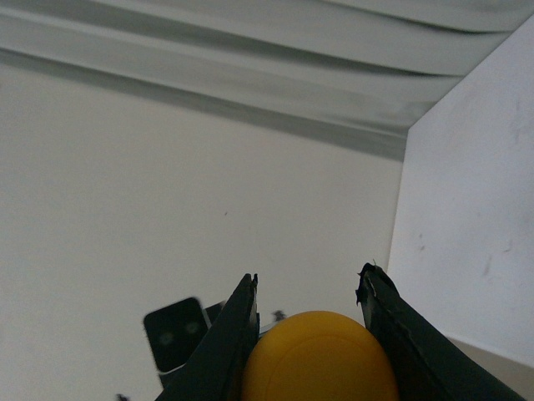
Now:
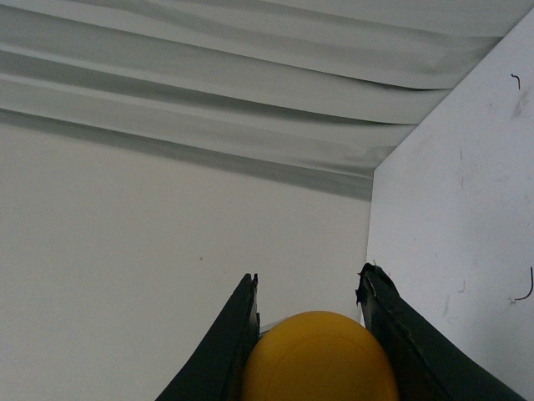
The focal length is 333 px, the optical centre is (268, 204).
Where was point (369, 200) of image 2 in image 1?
[401, 162]
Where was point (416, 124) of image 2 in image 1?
[464, 76]
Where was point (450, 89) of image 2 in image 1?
[511, 32]
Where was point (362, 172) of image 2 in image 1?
[395, 131]
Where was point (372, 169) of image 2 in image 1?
[407, 127]
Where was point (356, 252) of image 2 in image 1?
[385, 214]
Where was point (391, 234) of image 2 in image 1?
[425, 194]
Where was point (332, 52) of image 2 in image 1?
out of view
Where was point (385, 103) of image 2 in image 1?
[432, 49]
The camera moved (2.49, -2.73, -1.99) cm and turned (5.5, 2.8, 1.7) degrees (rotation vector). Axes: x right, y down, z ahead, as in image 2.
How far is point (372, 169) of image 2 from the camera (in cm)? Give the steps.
Match in image 1: (407, 127)
Lens distortion: small
Without the rotation = (407, 127) rotated by (-5.5, -2.8, -1.7) degrees = (384, 157)
Shift in x = 384 - 372 = 12 px
Pixels from centre = 384 - 268 = 116 px
Depth = (focal length × move right - pixels from centre × move ahead) / shift = (333 × 2.49 - 116 × (-1.99)) / 12 = (829.17 - (-230.84)) / 12 = 1060.01 / 12 = 88.3 cm
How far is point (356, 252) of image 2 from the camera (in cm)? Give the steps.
Match in image 1: (385, 214)
Lens distortion: small
Without the rotation = (385, 214) rotated by (-5.5, -2.8, -1.7) degrees = (368, 243)
Shift in x = 368 - 356 = 12 px
Pixels from centre = 368 - 268 = 100 px
Depth = (focal length × move right - pixels from centre × move ahead) / shift = (333 × 2.49 - 100 × (-1.99)) / 12 = (829.17 - (-199)) / 12 = 1028.17 / 12 = 85.7 cm
